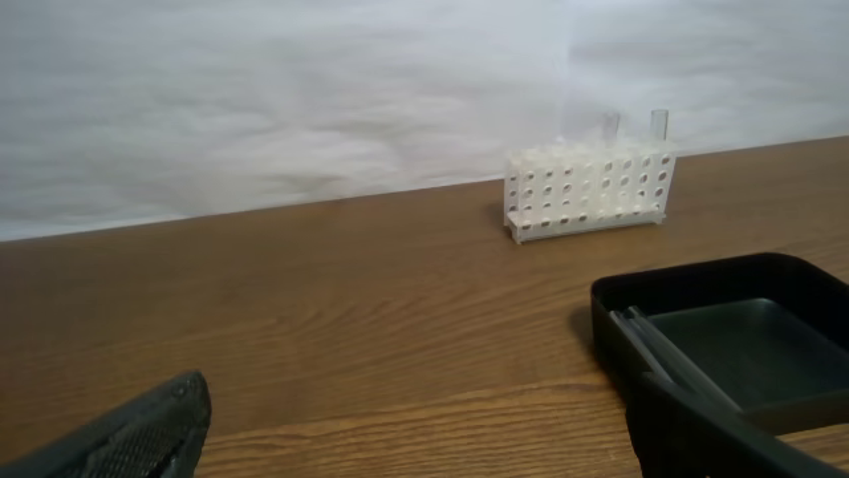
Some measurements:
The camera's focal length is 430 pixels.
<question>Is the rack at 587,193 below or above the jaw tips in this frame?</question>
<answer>above</answer>
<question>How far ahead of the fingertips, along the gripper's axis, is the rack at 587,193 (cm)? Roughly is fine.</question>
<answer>37 centimeters</answer>
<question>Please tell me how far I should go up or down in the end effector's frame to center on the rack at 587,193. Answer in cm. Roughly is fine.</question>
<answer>9 centimeters down</answer>
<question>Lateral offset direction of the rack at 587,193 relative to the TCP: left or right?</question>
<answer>right</answer>
